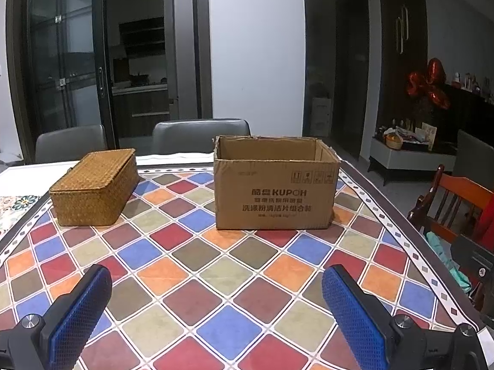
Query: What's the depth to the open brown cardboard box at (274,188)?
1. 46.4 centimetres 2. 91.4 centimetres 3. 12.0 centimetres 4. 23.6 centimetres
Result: 1
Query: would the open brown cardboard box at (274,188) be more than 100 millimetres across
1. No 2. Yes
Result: 2
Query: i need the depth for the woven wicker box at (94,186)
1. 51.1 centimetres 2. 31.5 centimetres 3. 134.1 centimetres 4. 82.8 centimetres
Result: 1
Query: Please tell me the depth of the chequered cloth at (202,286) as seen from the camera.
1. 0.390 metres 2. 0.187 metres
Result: 1
